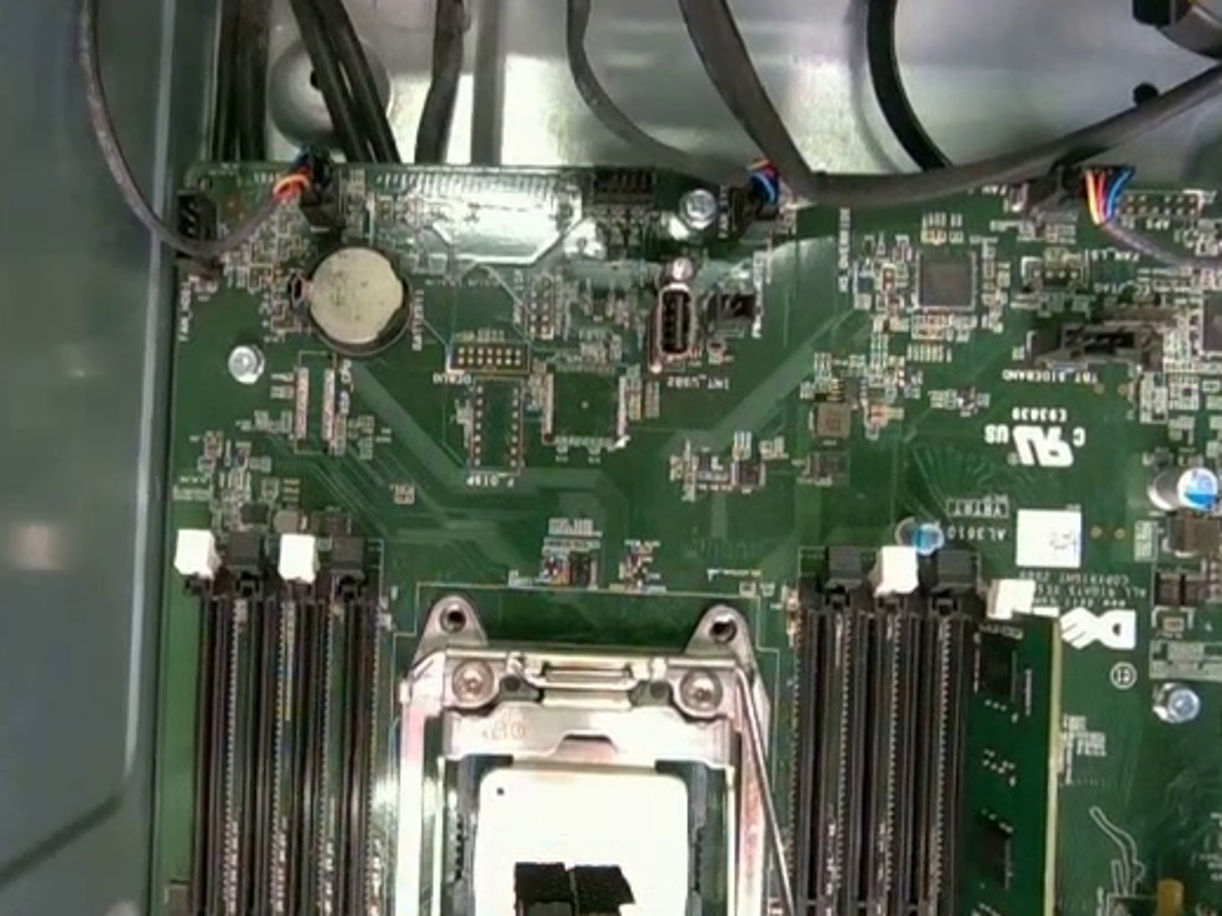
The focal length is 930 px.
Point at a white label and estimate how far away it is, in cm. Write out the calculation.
Pixel: (1046, 530)
Edge pixels: (1015, 539), (1081, 539)
Size in pixels = 1081 - 1015 = 66 px
True size: about 1.4 cm
Depth = focal length * true size / size in pixels = 930 * 1.4 / 66 = 19.7 cm
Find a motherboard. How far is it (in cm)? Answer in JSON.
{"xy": [837, 519], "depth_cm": 19.3}
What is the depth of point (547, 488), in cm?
19.6
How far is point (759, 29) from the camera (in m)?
0.210
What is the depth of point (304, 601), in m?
0.186
